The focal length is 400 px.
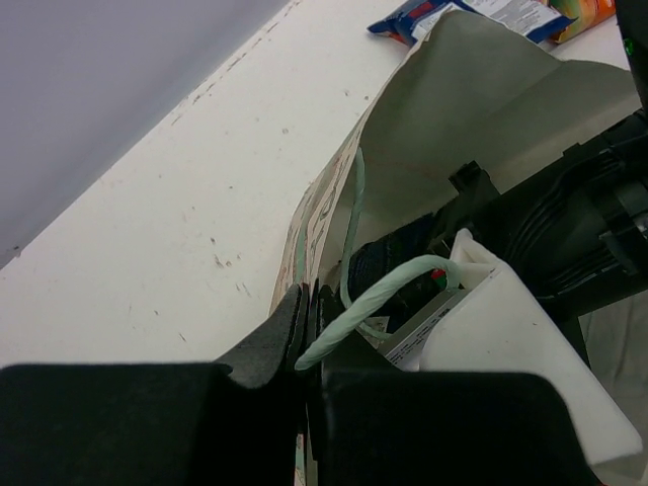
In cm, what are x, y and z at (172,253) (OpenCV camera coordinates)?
(-19.4, 0.9, 48.4)

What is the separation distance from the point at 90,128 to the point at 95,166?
0.06 meters

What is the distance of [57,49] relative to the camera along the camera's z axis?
17.61 inches

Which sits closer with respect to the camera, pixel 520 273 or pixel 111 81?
pixel 520 273

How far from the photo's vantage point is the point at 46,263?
52.8cm

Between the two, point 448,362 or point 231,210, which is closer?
point 448,362

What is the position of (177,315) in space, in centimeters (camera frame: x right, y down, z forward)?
(-17.8, 8.1, 45.8)

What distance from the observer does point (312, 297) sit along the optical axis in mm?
129

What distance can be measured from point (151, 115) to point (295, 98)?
0.722ft

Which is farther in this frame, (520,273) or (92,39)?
(92,39)

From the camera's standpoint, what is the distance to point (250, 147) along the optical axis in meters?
0.50

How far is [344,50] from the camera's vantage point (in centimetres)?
51.4

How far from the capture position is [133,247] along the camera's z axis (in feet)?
1.64

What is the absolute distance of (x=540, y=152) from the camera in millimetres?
221

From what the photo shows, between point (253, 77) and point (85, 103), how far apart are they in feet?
0.72

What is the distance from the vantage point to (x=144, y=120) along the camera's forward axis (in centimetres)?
56.5

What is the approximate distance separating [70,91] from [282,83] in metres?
0.27

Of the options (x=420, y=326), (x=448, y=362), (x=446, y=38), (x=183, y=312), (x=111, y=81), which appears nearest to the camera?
(x=448, y=362)

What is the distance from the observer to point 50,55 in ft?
1.47

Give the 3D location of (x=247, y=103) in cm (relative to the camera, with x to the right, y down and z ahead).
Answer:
(-11.1, -19.0, 52.6)

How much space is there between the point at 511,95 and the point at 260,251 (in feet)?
1.07

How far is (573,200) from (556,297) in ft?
0.11

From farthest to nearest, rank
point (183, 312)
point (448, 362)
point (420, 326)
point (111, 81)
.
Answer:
point (111, 81) > point (183, 312) > point (420, 326) > point (448, 362)
